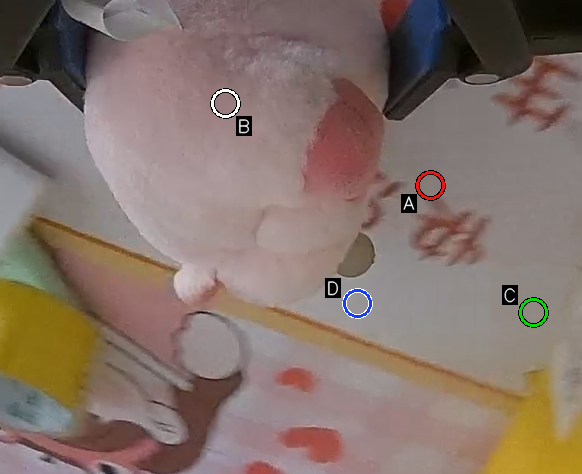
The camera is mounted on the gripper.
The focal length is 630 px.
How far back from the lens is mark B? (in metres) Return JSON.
{"value_m": 0.105}
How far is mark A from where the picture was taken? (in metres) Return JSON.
{"value_m": 0.217}
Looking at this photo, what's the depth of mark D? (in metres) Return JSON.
{"value_m": 0.256}
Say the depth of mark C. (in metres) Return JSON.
{"value_m": 0.240}
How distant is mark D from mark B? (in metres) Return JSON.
{"value_m": 0.163}
